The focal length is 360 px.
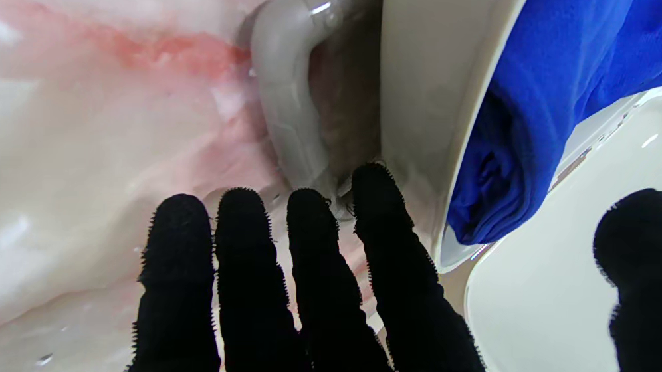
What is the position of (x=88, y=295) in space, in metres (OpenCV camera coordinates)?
(-0.096, 0.043, 0.145)

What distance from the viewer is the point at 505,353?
381mm

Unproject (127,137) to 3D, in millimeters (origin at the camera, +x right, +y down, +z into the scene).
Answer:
(-63, -15, 115)

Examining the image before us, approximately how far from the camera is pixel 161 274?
9.7cm

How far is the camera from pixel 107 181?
120mm

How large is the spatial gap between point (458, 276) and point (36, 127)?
0.420 meters

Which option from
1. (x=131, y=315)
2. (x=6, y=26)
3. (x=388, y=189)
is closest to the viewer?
(x=6, y=26)

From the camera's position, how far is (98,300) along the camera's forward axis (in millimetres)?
150

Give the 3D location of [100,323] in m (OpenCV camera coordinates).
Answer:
(-0.100, 0.060, 0.159)

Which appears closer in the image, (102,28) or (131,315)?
(102,28)

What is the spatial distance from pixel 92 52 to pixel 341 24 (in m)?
0.075

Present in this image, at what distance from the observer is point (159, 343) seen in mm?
87

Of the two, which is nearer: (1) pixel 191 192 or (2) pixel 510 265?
(1) pixel 191 192

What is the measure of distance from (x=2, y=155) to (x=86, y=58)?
34mm

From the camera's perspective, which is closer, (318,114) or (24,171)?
(24,171)

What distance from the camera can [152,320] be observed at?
0.298 ft

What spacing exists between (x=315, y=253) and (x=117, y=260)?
85 millimetres

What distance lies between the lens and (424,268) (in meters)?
0.100

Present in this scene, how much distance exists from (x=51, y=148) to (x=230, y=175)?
62 millimetres

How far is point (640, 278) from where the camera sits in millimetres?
65

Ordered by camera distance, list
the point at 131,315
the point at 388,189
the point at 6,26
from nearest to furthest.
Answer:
the point at 6,26 → the point at 388,189 → the point at 131,315

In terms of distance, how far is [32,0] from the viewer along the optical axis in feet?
0.270

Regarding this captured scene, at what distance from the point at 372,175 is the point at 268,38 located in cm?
5.4
